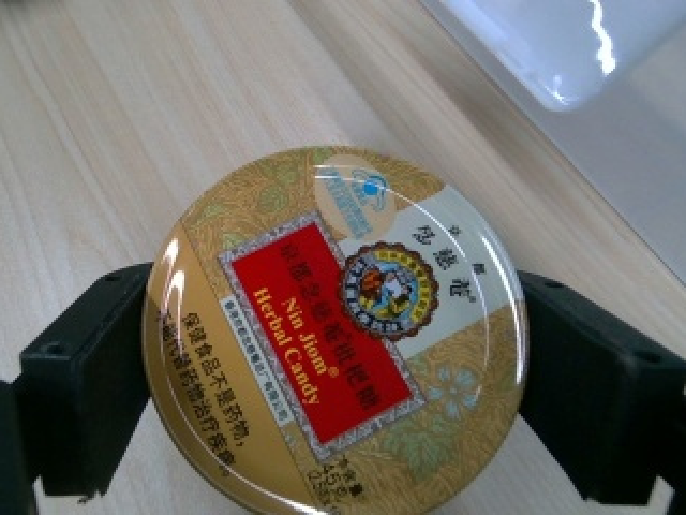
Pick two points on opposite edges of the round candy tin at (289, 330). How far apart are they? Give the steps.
Actual size ≈ 5.9 cm
Edge pixels: (144, 330), (524, 330)
Apparent size = 524 − 144 = 380 px
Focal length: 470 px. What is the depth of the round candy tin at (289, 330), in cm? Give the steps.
Depth = focal length × actual size / apparent size = 470 × 5.9 / 380 = 7.3 cm
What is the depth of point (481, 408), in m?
0.069
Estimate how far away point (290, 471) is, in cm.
6.7
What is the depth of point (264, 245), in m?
0.077
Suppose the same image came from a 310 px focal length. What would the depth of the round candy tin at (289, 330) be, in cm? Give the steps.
Depth = focal length × actual size / apparent size = 310 × 5.9 / 380 = 4.8 cm
